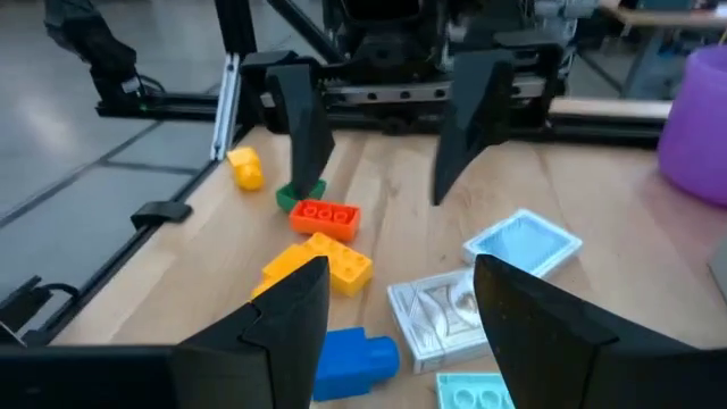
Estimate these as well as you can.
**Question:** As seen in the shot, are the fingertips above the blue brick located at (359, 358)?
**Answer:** yes

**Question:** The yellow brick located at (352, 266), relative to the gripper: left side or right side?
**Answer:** left

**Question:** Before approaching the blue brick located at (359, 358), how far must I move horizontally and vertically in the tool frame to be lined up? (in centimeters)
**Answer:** left 1.5 cm, then down 11.4 cm

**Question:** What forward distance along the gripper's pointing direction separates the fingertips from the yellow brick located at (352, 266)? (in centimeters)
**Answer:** 17.5 cm

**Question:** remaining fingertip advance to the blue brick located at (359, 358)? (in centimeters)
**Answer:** 8.6 cm

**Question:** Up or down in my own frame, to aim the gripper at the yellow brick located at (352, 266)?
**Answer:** down

